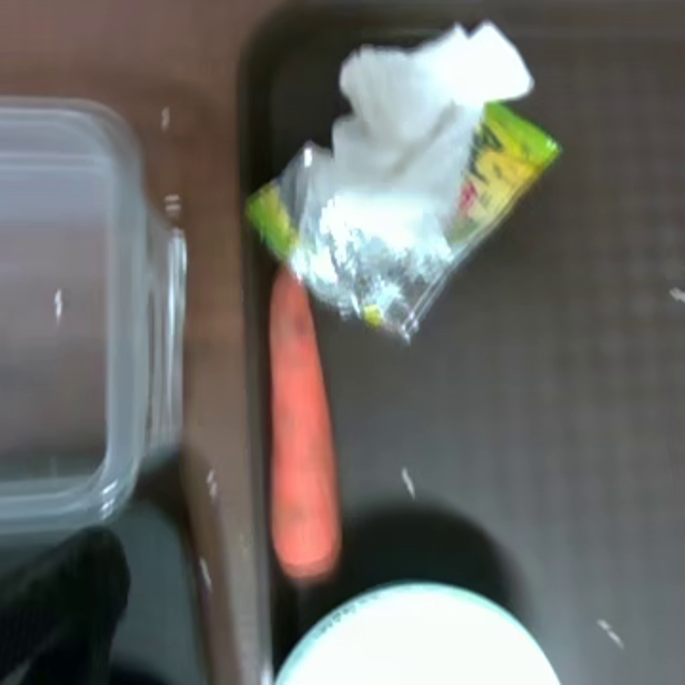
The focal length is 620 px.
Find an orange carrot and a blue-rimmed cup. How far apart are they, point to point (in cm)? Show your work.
Orange carrot: at (297, 448), depth ≈ 26.6 cm
Blue-rimmed cup: at (413, 645), depth ≈ 25.4 cm
Difference across the image ≈ 9.4 cm
Depth difference = 26.6 − 25.4 = 1.2 cm
Distance = √(difference across the image² + depth difference²) = √(9.4² + 1.2²) = 9.5 cm
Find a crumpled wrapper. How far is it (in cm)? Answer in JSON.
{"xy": [406, 210], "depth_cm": 28.0}
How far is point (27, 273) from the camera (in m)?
0.284
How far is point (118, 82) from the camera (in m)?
0.298
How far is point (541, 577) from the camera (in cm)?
29.5
